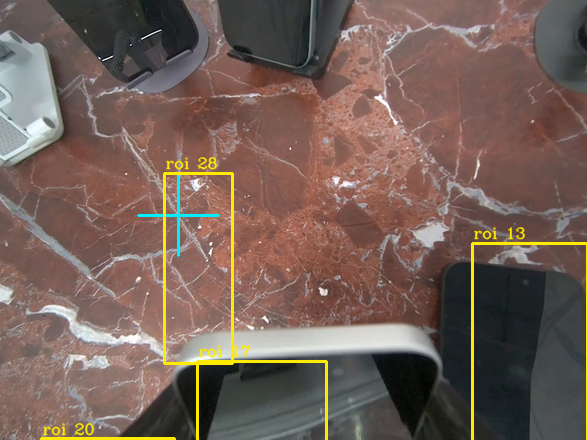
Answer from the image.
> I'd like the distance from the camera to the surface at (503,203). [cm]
15.2 cm
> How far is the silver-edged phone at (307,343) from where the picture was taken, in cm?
6.0 cm
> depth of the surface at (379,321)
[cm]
15.1 cm
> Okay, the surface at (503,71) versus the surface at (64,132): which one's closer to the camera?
the surface at (503,71)
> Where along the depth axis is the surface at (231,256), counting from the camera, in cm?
18.0 cm
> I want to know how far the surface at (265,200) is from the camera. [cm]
18.4 cm
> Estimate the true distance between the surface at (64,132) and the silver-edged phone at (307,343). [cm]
29.4 cm
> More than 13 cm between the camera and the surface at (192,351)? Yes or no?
no
